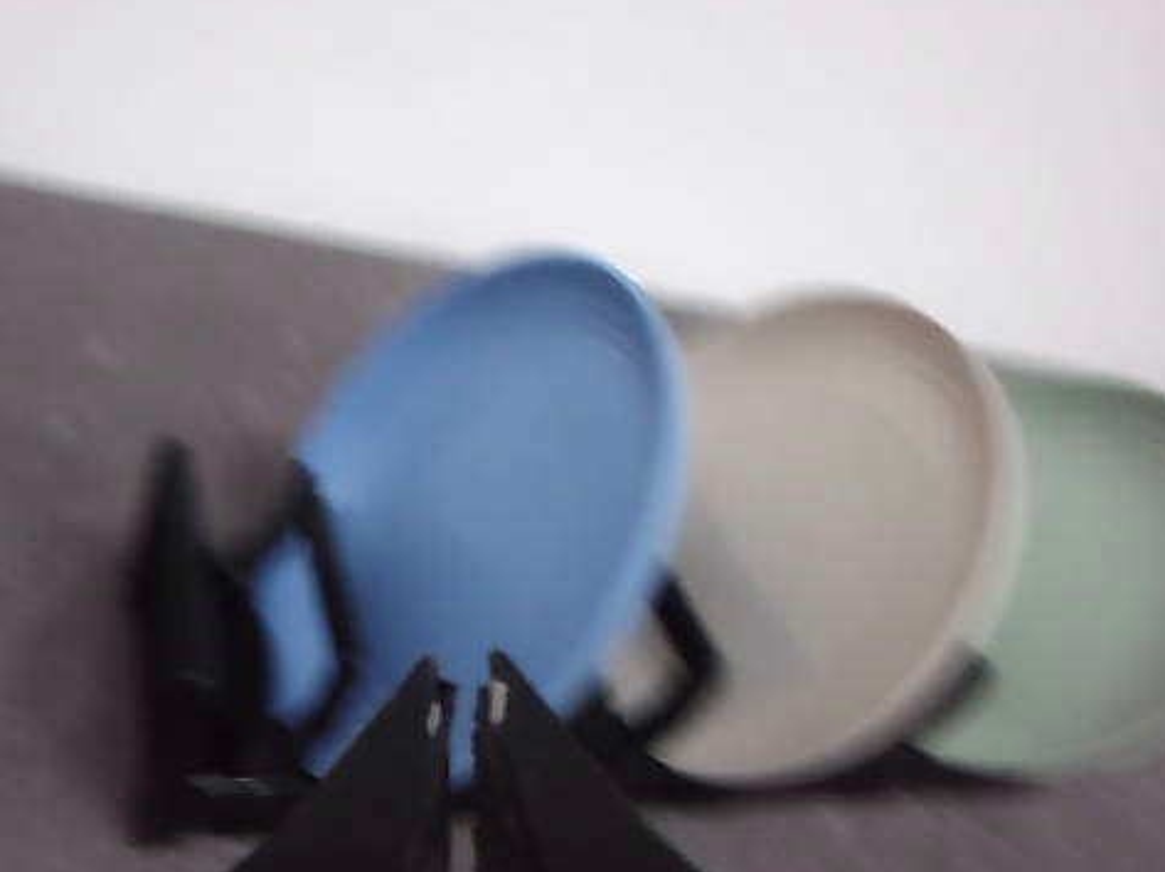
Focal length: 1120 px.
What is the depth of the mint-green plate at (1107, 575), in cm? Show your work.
Actual span ~ 18.4 cm
Edge pixels: (1050, 779), (1138, 388)
Span in the image = sqrt((1138 - 1050)**2 + (779 - 388)**2) = 401 px
Distance from the camera = focal length * actual span / span in the image = 1120 * 18.4 / 401 = 51.4 cm
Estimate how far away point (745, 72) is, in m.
0.783
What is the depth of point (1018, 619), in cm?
51.6
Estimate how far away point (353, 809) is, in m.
0.091
